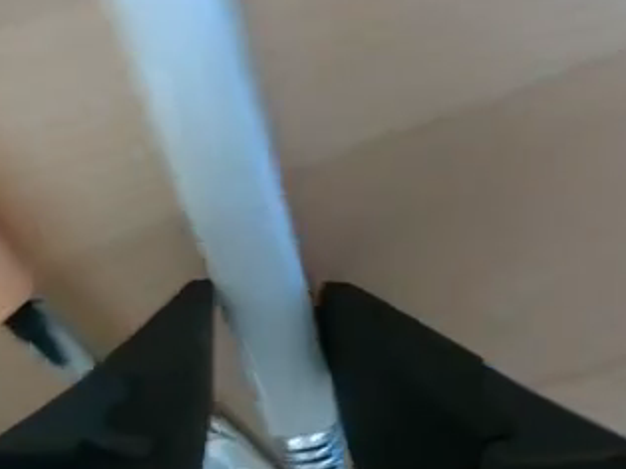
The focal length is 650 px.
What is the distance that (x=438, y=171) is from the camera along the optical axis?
11.3 centimetres

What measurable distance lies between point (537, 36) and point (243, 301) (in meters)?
0.063

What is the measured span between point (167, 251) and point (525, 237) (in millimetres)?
63

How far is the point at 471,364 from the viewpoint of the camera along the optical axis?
0.079 metres

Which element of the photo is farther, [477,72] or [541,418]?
[477,72]

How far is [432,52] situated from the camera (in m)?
0.107

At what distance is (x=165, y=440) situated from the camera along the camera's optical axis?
0.199 ft

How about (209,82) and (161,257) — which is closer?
(209,82)

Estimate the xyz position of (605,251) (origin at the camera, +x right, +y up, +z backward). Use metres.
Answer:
(0.048, -0.003, -0.117)

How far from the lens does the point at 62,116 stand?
0.111m

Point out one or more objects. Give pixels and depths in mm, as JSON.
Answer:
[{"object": "silver-headed fork", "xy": [215, 167], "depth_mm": 101}]

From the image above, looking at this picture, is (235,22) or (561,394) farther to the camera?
(561,394)

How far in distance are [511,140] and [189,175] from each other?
0.053 meters

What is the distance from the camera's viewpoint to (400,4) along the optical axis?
10.5cm

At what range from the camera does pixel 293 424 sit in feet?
0.368

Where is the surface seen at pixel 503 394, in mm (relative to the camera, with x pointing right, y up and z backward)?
(19, -17, -72)

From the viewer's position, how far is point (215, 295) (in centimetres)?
10.7

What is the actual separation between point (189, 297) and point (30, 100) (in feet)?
0.161
